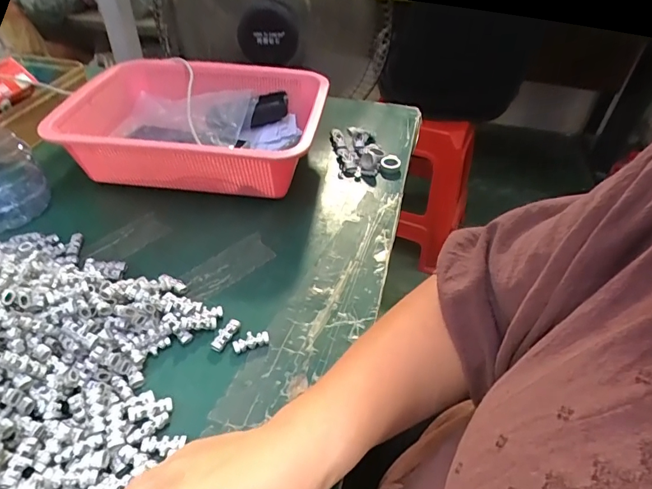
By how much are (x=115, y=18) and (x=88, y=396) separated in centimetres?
50.5

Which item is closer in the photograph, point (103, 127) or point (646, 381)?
point (646, 381)

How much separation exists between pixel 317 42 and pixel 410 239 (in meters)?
0.73

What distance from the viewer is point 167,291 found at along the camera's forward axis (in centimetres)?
39.9

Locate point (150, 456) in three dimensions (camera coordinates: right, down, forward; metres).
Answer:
(-0.119, 0.145, 0.297)

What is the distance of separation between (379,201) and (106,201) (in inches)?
12.60

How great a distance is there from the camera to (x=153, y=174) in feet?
1.62

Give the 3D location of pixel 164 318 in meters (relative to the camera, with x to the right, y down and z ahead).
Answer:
(-0.137, 0.063, 0.371)

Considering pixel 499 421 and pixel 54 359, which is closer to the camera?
pixel 499 421

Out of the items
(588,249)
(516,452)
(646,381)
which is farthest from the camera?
(588,249)

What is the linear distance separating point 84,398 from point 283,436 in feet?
0.53

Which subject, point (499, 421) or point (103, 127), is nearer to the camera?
point (499, 421)

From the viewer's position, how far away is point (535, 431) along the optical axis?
0.627 feet

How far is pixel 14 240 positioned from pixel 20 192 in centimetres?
9.1

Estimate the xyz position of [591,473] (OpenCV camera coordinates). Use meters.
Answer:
(0.101, 0.087, 0.166)

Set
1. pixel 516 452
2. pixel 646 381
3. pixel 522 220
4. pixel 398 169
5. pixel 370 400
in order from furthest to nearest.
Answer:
1. pixel 398 169
2. pixel 522 220
3. pixel 370 400
4. pixel 516 452
5. pixel 646 381

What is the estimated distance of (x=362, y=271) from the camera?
0.43m

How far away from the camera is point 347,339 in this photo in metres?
0.38

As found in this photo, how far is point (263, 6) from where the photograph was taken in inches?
25.54

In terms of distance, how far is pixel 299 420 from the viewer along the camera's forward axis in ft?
0.84

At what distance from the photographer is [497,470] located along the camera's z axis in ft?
0.65

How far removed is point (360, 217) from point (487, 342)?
0.22 m

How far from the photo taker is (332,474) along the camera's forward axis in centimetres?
24.2
